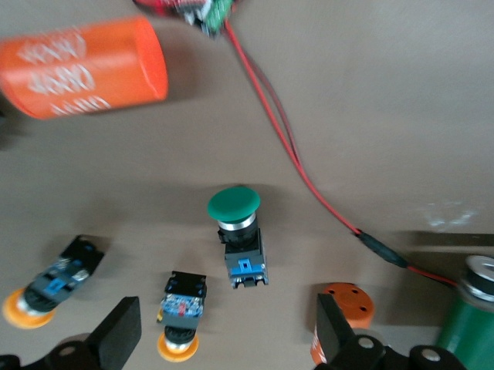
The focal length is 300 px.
Is the green-capped button near (235, 230) inside 10 centimeters of the manipulator's finger tips?
yes
How far must you still advance to be level with the yellow-capped button near (181, 315) (centimetres)? Digits only.
9.3
In the gripper's own coordinates, how far up or down is the yellow-capped button near (181, 315) from its approach axis (centimetres)?
5.8 down
Sideways adjustment for the yellow-capped button near (181, 315) (centimetres)?
4.9 to the left
